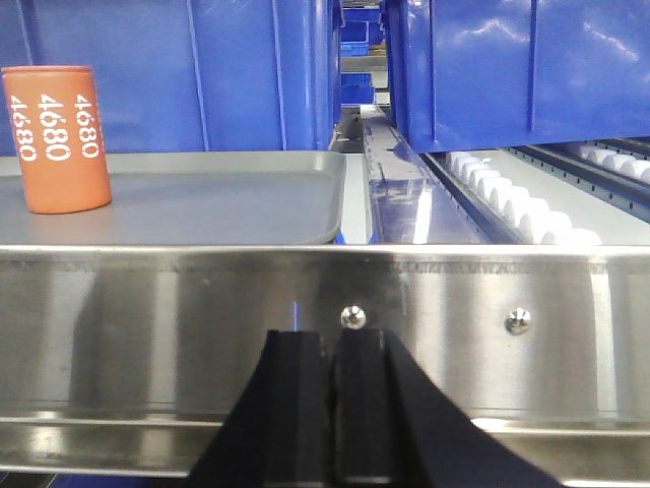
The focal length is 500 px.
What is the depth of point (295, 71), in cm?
39.3
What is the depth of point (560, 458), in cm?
18.1
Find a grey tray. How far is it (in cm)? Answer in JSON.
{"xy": [201, 180], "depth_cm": 38.2}
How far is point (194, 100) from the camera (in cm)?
40.7
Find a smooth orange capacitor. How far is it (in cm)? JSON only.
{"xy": [51, 99], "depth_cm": 26.4}
